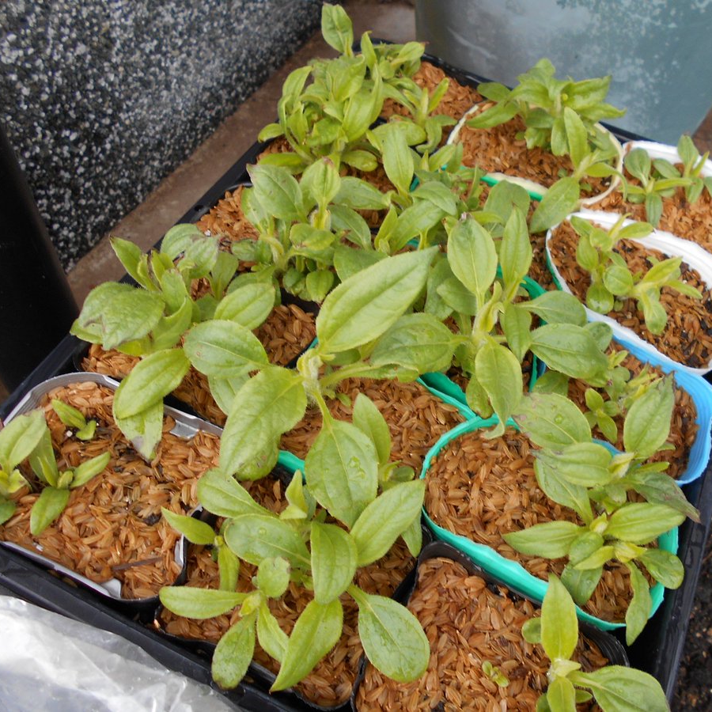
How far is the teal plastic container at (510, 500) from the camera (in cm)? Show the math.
Edge pixels: (458, 425), (616, 630)
True span ≈ 9.3 cm
Apparent span = √((616 − 458)² + (630 − 425)²) = 259 px
Focal length ≈ 850 px
Distance = focal length × true span ÷ apparent span = 850 × 9.3 ÷ 259 = 30.5 cm
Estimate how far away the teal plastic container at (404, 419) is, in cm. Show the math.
Edge pixels: (280, 446), (472, 415)
True span ≈ 7.8 cm
Apparent span = √((472 − 280)² + (446 − 415)²) = 194 px
Distance = focal length × true span ÷ apparent span = 850 × 7.8 ÷ 194 = 34.2 cm
